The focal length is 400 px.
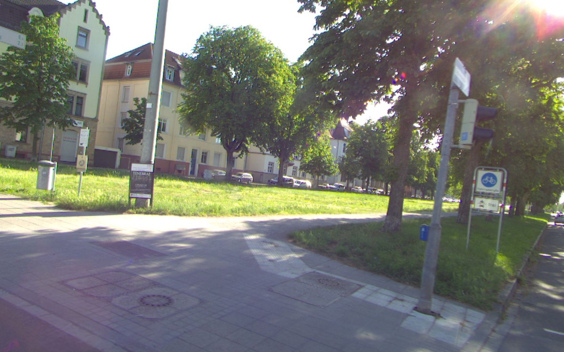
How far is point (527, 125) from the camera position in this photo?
2169 centimetres

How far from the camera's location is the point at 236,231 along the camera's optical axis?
9.20m

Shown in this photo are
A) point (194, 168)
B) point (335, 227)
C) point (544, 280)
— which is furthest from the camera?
point (194, 168)

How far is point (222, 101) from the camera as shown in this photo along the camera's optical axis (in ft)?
134

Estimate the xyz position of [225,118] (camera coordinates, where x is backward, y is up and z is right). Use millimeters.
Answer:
(-39027, 5512, -5642)

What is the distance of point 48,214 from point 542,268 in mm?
13101

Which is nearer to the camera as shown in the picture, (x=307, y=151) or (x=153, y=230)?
(x=153, y=230)

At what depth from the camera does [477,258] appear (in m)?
9.78

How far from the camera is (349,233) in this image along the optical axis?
10829 mm

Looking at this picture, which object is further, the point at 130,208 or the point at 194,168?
the point at 194,168

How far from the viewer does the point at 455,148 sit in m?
5.35

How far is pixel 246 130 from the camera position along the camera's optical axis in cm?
3864

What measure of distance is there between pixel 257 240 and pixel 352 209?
15621 mm

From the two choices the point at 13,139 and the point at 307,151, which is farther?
the point at 307,151

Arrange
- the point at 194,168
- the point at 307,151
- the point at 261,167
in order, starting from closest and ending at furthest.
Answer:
1. the point at 307,151
2. the point at 194,168
3. the point at 261,167

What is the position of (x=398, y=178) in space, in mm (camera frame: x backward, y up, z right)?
(-11836, -76, 3437)

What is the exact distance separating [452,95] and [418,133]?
859 centimetres

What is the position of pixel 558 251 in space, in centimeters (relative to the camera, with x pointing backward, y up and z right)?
(-1747, -312, 1178)

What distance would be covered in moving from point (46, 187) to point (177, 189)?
38.0ft

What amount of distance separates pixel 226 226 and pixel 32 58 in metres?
22.3

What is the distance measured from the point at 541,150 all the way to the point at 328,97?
690 inches

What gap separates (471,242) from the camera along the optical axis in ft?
42.6

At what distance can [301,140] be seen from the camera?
43825 millimetres
